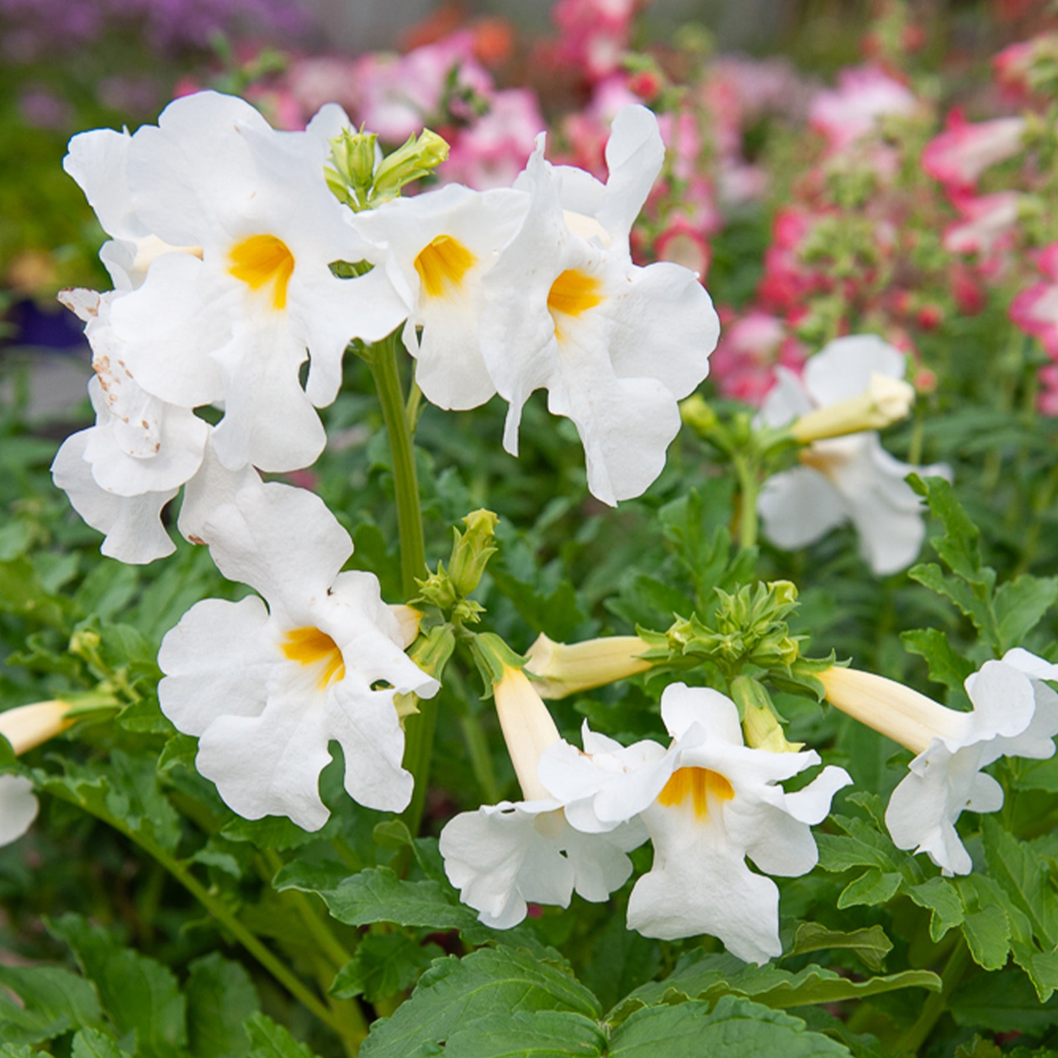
Question: Estimate the physical length of the white flower at (597, 313) from the picture. Give it in meters. A rough figure will do. Reply in plain English.
Answer: Roughly 0.08 m at its longest.

Question: What's the range from the camera to the pale yellow flower tube at (890, 708) in meters? A rough figure will do. Reply in plain English.
Answer: The depth is 0.35 m.

Question: How wide is the pale yellow flower tube at (890, 708) where the fingers would close on it in meters? A rough figure will do. Reply in plain English.
Answer: Around 0.01 m, I'd say.

Question: Check whether the width of the white flower cluster at (248, 351) is under 0.096 m. Yes or no?
Answer: No.

